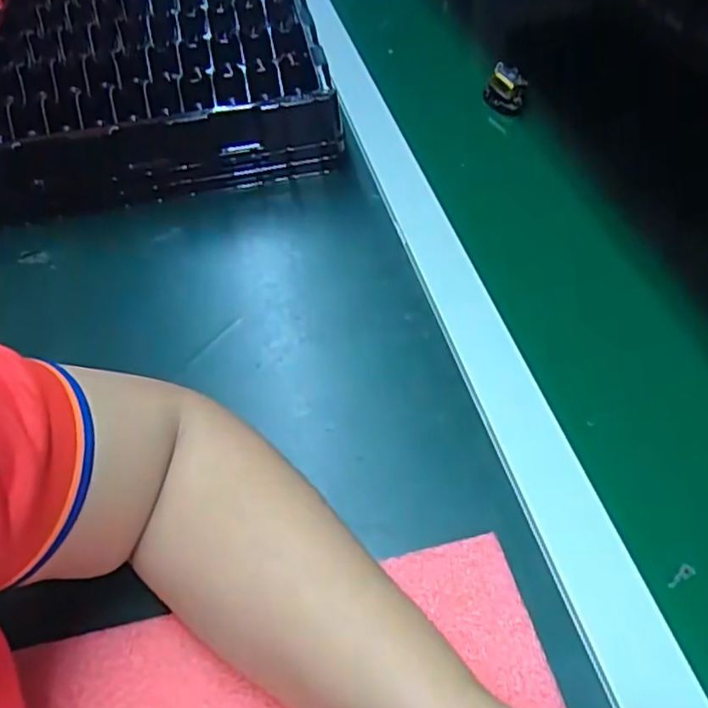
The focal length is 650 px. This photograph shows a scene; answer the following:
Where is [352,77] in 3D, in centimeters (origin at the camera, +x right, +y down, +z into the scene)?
(-0.2, -31.6, 74.0)

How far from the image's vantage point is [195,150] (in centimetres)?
54.9

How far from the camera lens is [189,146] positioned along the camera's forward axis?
54.6cm

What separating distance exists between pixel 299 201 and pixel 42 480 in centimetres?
38.6

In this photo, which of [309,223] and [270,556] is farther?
[309,223]

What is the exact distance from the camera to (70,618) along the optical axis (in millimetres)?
331

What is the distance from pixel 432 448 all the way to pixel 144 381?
18.2 cm

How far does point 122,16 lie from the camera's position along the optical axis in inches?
26.99

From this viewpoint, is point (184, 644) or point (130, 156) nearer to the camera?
point (184, 644)

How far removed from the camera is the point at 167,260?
54.9 centimetres

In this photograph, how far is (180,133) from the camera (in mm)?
538

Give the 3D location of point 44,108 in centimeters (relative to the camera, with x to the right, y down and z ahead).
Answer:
(-28.5, -22.6, 58.7)

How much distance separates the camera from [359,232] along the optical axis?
54.5 centimetres

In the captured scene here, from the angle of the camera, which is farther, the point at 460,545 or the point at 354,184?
the point at 354,184

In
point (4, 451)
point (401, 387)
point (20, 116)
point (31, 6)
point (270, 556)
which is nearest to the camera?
point (4, 451)

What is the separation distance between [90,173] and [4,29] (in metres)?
0.279

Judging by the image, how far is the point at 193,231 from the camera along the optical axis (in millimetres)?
553

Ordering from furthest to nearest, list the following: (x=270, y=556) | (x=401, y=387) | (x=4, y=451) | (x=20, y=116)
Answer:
(x=20, y=116), (x=401, y=387), (x=270, y=556), (x=4, y=451)

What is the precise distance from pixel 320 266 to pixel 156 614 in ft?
0.928

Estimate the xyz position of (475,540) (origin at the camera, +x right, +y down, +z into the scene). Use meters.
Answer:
(0.064, 0.099, 0.353)

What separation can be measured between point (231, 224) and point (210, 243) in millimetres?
25

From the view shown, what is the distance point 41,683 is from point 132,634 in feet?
0.152

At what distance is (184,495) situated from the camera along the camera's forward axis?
0.318 metres
